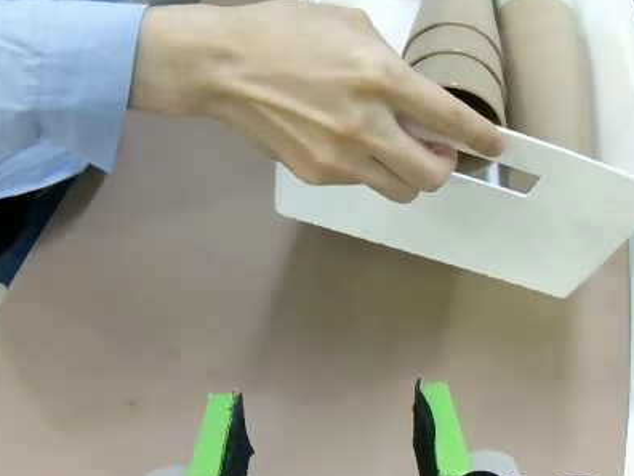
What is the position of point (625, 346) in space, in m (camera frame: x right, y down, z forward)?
(0.301, 0.102, 0.503)

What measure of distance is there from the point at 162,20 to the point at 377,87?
4.13 inches

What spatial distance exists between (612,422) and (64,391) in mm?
493

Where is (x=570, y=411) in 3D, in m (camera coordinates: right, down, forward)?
(0.228, 0.150, 0.466)

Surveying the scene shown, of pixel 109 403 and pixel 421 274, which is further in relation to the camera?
pixel 421 274

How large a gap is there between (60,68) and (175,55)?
58 mm

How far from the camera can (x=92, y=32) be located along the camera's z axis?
249mm

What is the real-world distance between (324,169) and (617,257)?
1.448 ft

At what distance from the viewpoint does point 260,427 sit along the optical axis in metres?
0.455

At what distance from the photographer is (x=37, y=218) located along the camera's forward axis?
0.596 m

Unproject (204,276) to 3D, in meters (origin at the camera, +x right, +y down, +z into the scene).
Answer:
(-0.107, 0.036, 0.540)

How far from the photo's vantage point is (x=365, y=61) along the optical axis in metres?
0.241

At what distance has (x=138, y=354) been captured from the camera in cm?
49.0

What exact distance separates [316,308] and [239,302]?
7.1 cm

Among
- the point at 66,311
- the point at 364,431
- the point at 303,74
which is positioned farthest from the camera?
the point at 66,311

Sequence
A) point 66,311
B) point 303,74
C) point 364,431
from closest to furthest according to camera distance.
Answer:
point 303,74 → point 364,431 → point 66,311

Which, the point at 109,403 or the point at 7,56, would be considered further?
the point at 109,403

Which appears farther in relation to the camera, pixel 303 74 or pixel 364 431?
pixel 364 431

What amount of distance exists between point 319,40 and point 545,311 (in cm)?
38.7

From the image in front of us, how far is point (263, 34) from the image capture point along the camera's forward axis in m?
0.248

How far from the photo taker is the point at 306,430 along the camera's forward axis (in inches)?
17.89

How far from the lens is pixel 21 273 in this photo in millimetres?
537

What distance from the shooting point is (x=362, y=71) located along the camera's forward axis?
0.790 feet
